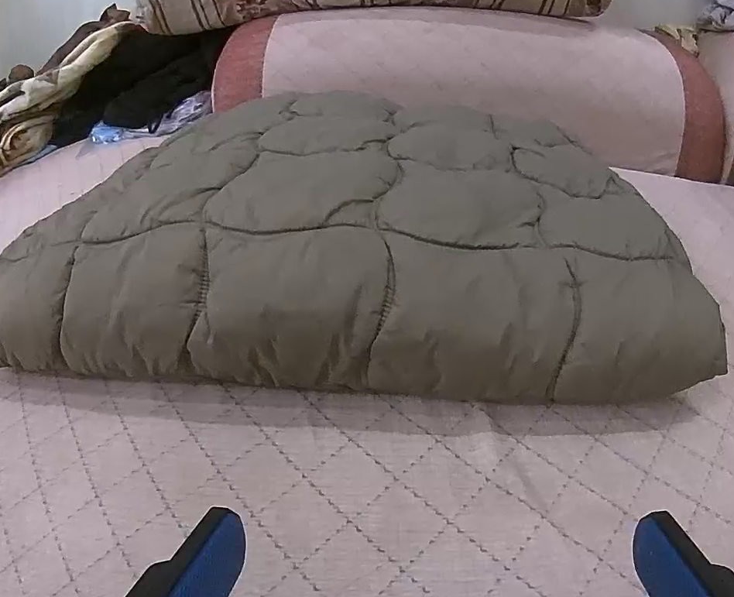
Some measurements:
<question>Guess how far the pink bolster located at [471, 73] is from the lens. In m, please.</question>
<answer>Around 0.605 m</answer>
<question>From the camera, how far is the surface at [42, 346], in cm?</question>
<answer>Around 25.5 cm</answer>
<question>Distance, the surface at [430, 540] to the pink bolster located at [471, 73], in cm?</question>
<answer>Around 60.2 cm</answer>
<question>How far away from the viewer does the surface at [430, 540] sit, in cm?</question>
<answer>Around 19.2 cm</answer>
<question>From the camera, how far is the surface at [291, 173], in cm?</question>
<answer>Around 29.3 cm</answer>
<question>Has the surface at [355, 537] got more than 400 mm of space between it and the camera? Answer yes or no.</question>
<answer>No</answer>
